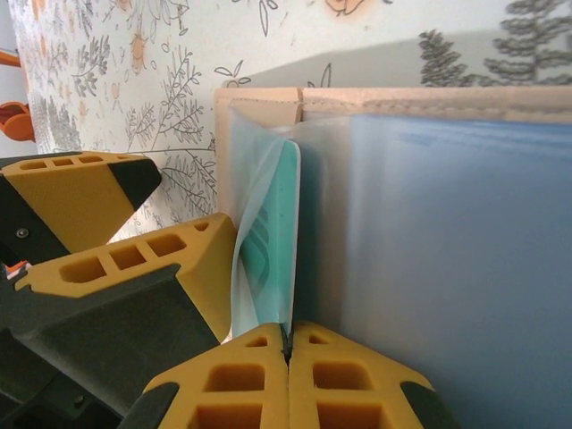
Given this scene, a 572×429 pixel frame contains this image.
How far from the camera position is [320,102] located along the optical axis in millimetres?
92

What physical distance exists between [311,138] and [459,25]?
1.62 inches

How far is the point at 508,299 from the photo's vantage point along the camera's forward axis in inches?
2.51

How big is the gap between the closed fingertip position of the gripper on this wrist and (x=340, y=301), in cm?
1.8

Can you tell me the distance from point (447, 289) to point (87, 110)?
0.295 m

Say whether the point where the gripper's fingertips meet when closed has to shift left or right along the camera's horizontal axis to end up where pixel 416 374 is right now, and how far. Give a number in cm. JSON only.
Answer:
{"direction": "right", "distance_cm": 2.3}

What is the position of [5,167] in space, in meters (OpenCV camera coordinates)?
(-0.122, -0.020, 0.151)

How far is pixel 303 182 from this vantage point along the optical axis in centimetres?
9.8

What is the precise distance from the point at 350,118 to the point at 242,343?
0.058m

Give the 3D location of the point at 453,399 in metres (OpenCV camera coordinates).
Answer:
(0.036, 0.041, 0.076)

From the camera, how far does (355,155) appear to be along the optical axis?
0.083m

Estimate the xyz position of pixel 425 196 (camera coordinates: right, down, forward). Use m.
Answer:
(0.028, -0.004, 0.072)

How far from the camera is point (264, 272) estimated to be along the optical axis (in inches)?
4.24

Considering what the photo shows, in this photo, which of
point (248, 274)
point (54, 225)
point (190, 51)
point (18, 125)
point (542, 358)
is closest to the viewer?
point (542, 358)

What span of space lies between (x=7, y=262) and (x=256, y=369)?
0.481 feet

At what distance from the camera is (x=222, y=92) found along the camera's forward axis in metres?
0.128

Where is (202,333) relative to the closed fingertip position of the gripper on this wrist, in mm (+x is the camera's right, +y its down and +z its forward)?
(-26, 2, 12)

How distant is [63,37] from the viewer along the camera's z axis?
0.292 metres

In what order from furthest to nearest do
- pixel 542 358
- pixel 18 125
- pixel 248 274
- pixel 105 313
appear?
pixel 18 125
pixel 248 274
pixel 105 313
pixel 542 358

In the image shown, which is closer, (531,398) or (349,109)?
(531,398)

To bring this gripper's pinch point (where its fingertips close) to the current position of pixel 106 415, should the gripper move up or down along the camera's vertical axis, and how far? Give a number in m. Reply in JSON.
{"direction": "down", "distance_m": 0.027}

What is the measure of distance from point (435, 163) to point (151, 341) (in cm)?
8.3

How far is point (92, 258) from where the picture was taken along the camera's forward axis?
0.317 ft

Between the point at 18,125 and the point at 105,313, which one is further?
the point at 18,125

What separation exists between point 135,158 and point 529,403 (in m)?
0.176

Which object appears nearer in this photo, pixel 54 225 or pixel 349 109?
pixel 349 109

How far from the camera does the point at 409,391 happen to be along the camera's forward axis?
2.37 inches
